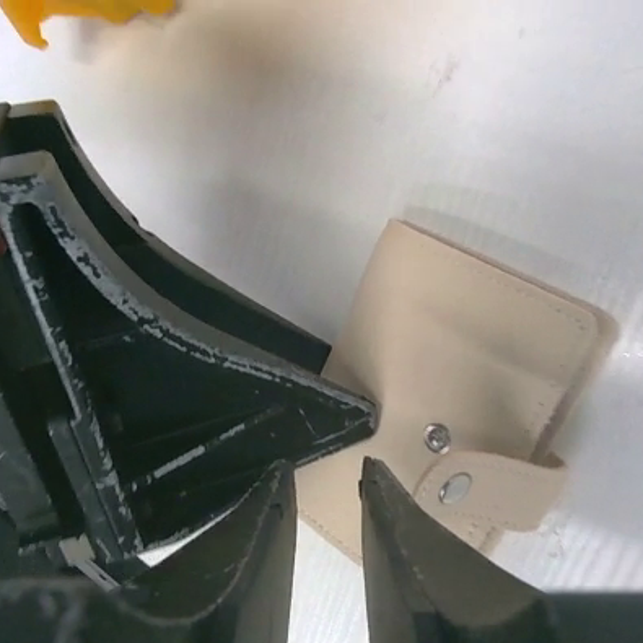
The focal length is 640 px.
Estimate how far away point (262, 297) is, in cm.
24.3
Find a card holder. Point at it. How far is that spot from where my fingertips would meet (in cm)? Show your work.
Where the fingertips would meet: at (328, 474), depth ≈ 14.9 cm
Card holder: at (474, 357), depth ≈ 18.3 cm
Forward = object depth - fingertip depth = 18.3 - 14.9 = 3.4 cm
Right of the fingertips ≈ 4.2 cm
Down from the fingertips ≈ -3.0 cm
Straight-line distance = √(forward² + right² + down²) = √(3.4² + 4.2² + (-3.0)²) = 6.2 cm
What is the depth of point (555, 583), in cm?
19.3
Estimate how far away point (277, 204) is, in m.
0.236
